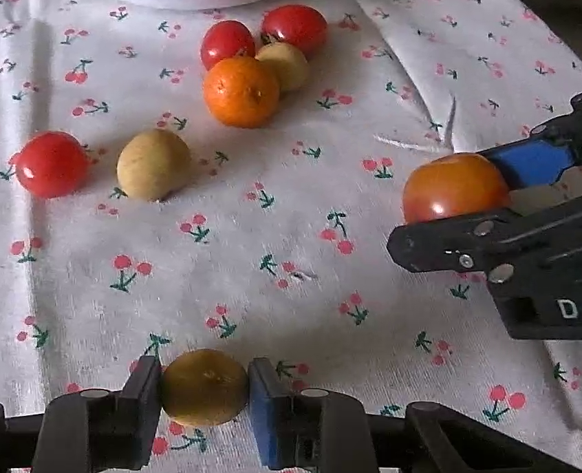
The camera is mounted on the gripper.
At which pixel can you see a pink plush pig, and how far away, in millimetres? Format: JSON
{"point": null, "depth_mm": null}
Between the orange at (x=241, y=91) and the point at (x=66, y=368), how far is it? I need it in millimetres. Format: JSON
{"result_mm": 129}
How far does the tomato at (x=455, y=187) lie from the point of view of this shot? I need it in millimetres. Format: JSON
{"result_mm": 177}
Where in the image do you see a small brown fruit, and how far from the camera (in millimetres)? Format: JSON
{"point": [203, 385], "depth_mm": 132}
